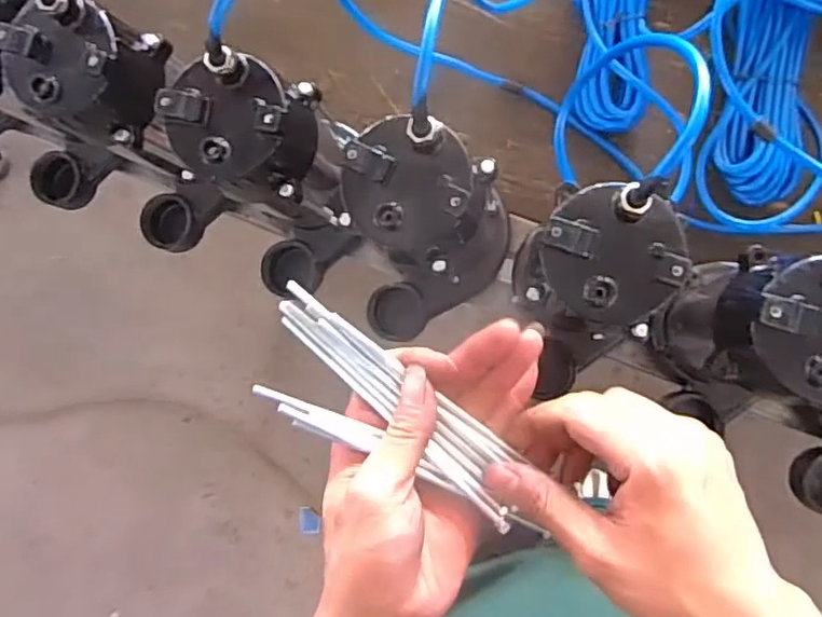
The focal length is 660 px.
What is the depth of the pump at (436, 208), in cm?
52.1
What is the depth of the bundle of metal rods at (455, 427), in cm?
32.6
